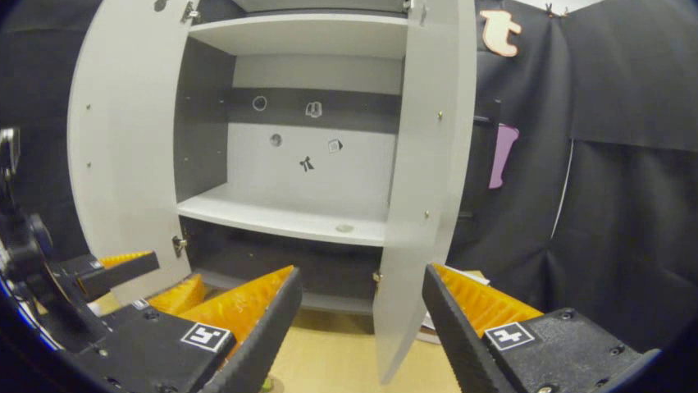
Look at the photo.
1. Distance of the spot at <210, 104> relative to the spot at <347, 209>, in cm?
47.6 cm
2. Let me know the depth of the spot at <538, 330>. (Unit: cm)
Approximately 6.3 cm.
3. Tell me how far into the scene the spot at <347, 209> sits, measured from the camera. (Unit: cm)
It's roughly 65.2 cm from the lens.
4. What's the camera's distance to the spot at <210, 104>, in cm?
58.0 cm.
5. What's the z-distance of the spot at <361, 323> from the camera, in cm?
It's roughly 66.0 cm from the lens.
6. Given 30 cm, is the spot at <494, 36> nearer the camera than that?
No
